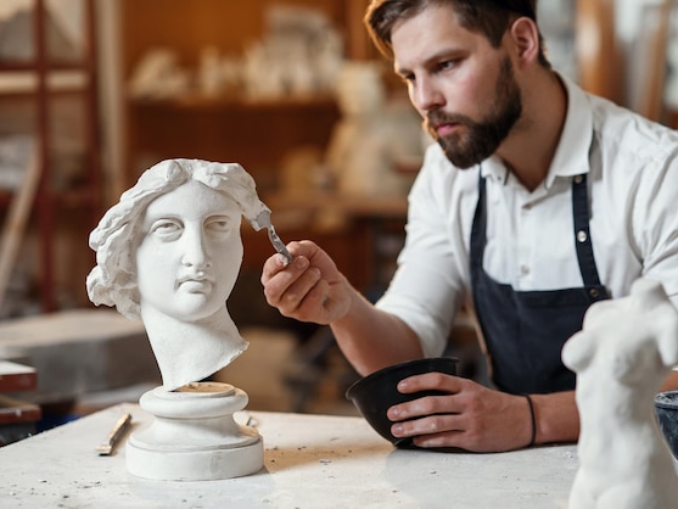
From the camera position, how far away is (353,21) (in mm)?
5507

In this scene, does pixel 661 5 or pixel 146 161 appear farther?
pixel 146 161

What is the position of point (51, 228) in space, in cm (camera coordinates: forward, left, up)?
(464, 119, 11)

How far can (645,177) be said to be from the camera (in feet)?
7.09

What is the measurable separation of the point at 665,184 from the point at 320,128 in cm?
409

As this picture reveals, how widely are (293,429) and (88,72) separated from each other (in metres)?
3.21

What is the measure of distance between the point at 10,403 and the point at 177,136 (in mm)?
3942

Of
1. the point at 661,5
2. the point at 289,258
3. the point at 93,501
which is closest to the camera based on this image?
the point at 93,501

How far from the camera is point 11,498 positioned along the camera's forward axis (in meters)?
1.61

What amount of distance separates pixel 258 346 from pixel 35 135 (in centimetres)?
147

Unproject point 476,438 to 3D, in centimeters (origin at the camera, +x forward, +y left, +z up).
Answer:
(183, -23, -30)

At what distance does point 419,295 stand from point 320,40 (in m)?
3.45

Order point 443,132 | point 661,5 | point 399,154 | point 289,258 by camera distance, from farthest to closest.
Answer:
point 399,154
point 661,5
point 443,132
point 289,258

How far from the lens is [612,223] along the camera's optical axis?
2.20 m

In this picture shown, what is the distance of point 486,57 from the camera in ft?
7.32

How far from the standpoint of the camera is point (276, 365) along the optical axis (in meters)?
5.30

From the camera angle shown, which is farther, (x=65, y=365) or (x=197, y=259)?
(x=65, y=365)

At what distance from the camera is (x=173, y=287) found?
170cm

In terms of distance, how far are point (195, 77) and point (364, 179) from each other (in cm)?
117

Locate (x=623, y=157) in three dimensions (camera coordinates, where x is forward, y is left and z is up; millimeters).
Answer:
(2212, -566, 192)

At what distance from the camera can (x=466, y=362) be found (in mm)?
4609

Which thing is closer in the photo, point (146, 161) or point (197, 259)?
point (197, 259)

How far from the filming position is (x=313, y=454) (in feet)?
6.04
